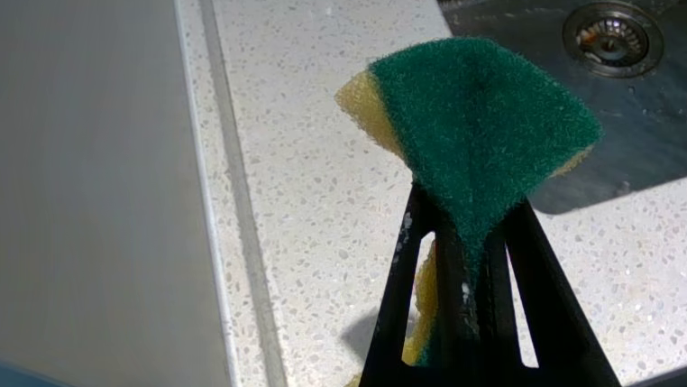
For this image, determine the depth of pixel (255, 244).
30.9 centimetres
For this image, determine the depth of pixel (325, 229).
31.0 centimetres
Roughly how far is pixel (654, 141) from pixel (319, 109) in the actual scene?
40.3 centimetres
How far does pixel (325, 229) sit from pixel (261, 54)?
12.0 centimetres
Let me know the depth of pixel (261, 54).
36.1 centimetres
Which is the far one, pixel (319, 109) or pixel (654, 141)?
pixel (654, 141)
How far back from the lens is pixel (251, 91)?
35.0 centimetres
